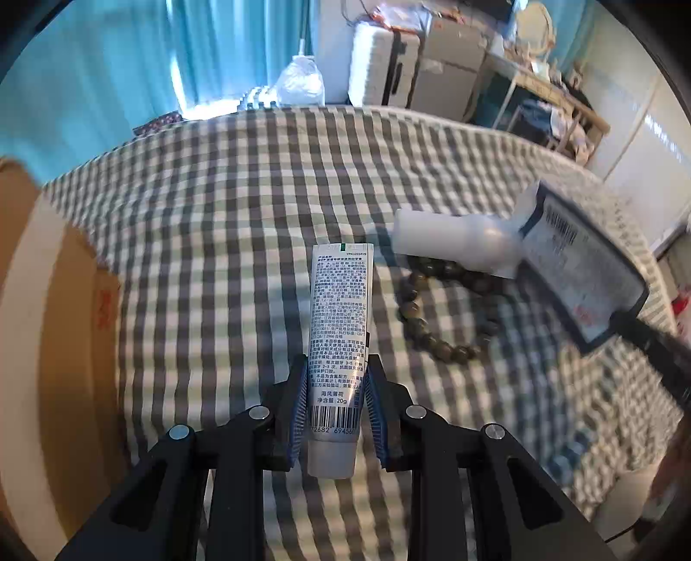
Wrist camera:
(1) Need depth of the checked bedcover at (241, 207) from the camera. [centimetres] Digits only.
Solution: 19.1
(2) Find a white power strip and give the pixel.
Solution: Not found
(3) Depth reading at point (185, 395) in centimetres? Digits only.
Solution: 13.4
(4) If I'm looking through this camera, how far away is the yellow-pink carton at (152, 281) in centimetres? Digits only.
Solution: No yellow-pink carton visible
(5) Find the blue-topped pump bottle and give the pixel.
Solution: No blue-topped pump bottle in view
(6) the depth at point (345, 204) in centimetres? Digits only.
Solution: 20.1
